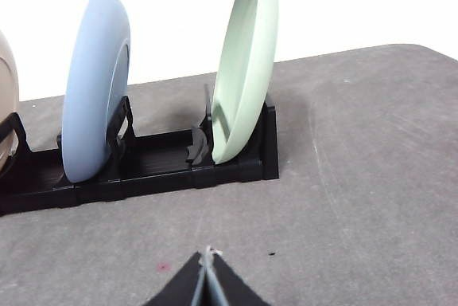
**What's the spacing between the jaw tips and the plate at (100, 64)?**
23.0 cm

